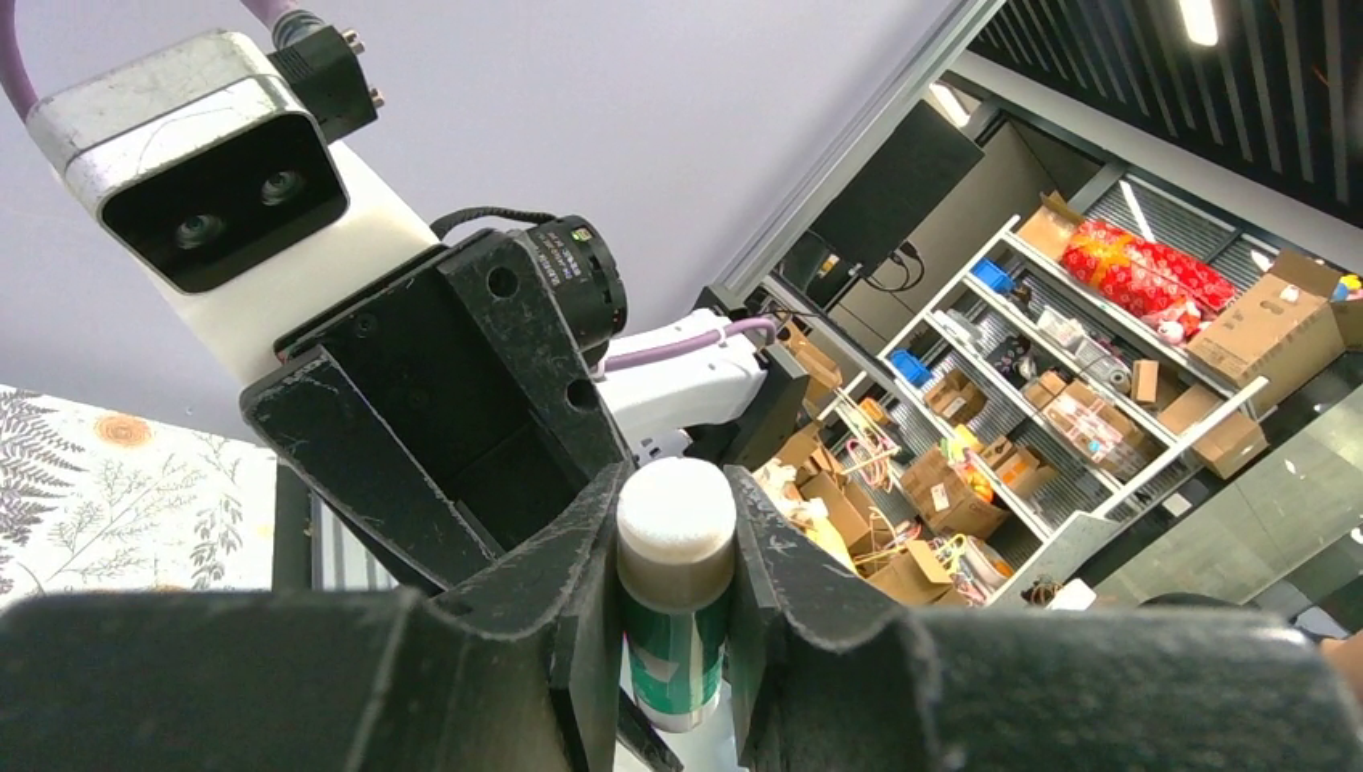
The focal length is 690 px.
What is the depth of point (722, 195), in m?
0.749
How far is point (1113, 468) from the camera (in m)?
3.293
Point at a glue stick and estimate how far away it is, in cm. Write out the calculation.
Pixel: (679, 513)
Endpoints: (622, 595), (728, 595)
Size in the image = 728 - 622 = 106 px
Physical size ~ 1.6 cm
Depth = focal length * physical size / size in the image = 690 * 1.6 / 106 = 10.4 cm
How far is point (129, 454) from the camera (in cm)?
57.5
